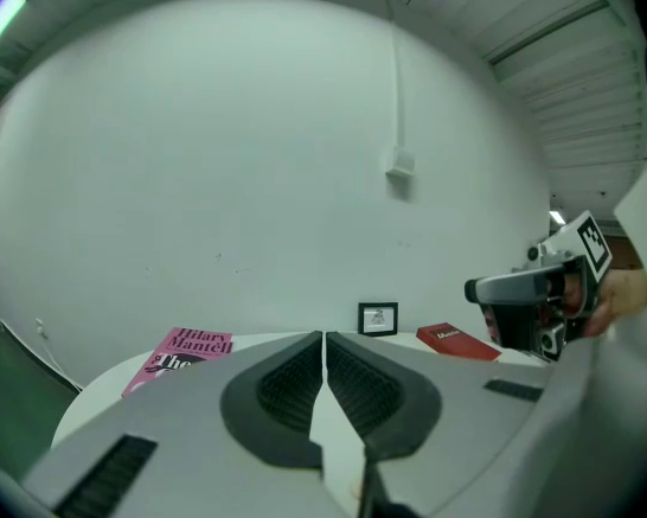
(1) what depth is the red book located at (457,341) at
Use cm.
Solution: 48.8 cm.
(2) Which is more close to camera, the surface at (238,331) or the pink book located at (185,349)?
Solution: The pink book located at (185,349).
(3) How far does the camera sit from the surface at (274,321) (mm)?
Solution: 531 mm.
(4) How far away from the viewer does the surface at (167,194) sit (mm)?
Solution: 400 mm.
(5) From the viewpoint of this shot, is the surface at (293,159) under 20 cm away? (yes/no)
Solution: No.
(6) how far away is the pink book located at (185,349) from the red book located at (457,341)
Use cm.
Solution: 76.8 cm.
